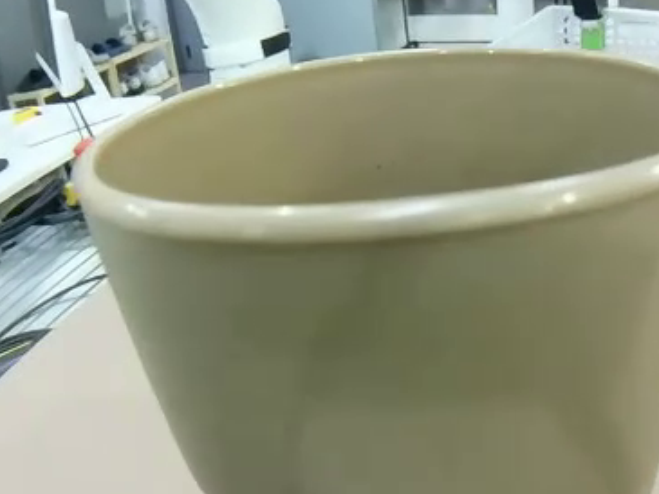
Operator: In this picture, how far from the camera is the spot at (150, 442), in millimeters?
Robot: 270mm.
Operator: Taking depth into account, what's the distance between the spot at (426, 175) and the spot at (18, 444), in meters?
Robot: 0.257m.
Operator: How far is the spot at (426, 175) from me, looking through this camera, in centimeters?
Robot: 11.7cm.
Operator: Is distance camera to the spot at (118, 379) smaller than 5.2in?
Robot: No.
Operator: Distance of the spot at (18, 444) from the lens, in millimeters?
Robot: 280mm.
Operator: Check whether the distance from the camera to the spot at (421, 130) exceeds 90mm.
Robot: Yes.
